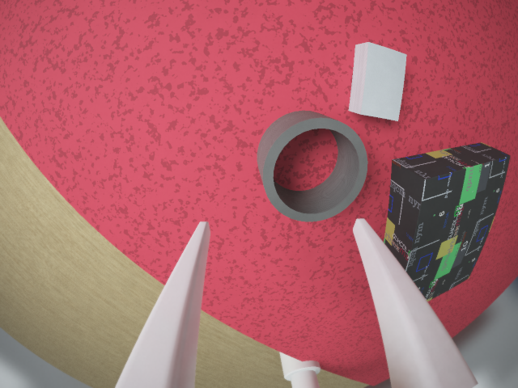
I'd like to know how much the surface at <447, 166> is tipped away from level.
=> approximately 90°
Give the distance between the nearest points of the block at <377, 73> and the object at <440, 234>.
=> approximately 5.2 centimeters
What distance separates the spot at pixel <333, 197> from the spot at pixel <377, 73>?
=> approximately 12.4 centimeters
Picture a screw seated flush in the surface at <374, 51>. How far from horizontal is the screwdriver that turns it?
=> approximately 90°
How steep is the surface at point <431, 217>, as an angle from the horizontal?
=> approximately 0°
